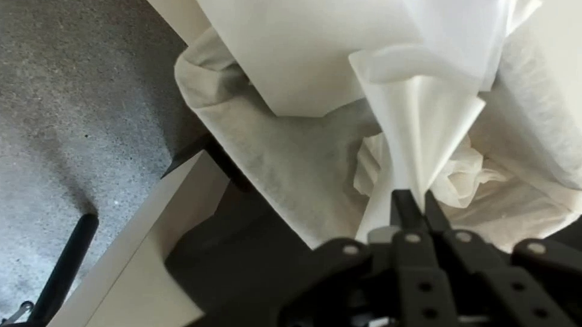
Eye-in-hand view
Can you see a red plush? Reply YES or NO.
NO
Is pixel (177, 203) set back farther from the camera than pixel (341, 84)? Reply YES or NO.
YES
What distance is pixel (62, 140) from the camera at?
1189 mm
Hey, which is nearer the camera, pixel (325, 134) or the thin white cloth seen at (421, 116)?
the thin white cloth seen at (421, 116)
